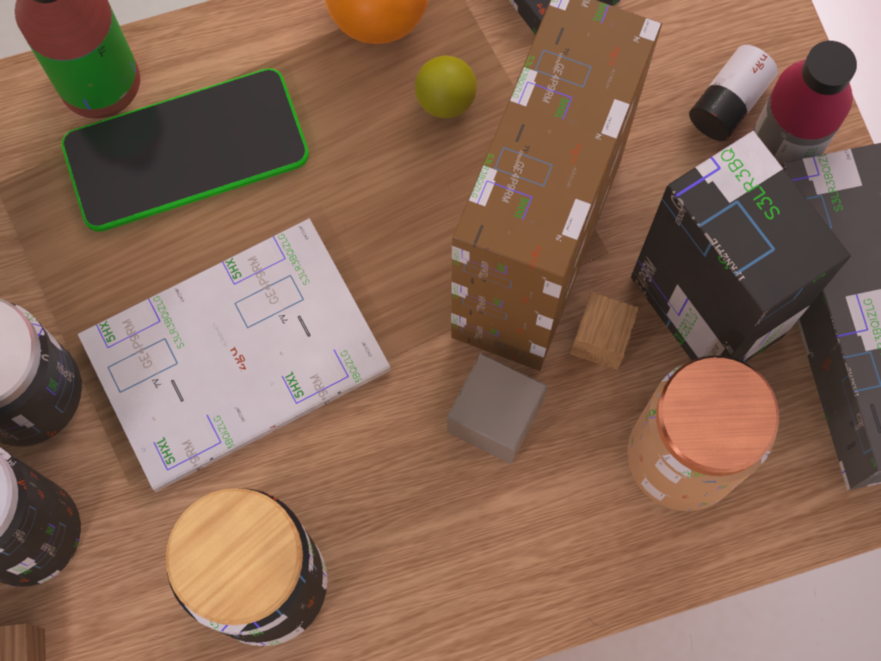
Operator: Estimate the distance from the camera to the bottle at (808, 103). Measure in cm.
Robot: Around 86.5 centimeters.
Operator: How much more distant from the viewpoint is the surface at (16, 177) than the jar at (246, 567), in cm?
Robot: Around 22.0 centimeters.
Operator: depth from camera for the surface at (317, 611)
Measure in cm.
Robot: Around 87.8 centimeters.
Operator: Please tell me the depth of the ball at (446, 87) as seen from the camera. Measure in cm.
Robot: Around 95.1 centimeters.
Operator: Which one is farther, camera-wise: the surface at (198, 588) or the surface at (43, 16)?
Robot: The surface at (43, 16).
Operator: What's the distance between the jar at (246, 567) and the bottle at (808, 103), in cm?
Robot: Around 43.9 centimeters.
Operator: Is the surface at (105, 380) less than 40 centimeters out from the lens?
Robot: No.
